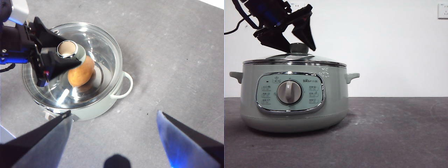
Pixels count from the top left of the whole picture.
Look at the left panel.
> The distance from the gripper fingertips to the potato at x=81, y=73 is what?
A. 14.2 centimetres
B. 29.1 centimetres
C. 6.9 centimetres
B
> Gripper needs to face the knob at x=67, y=49. What's the shift across and up/down?
A. right 9.8 centimetres, then up 2.0 centimetres
B. left 9.8 centimetres, then up 2.0 centimetres
B
> How far would my fingertips travel in a straight line to get to the pot at x=105, y=105?
A. 9.2 centimetres
B. 26.7 centimetres
C. 45.4 centimetres
D. 15.7 centimetres
B
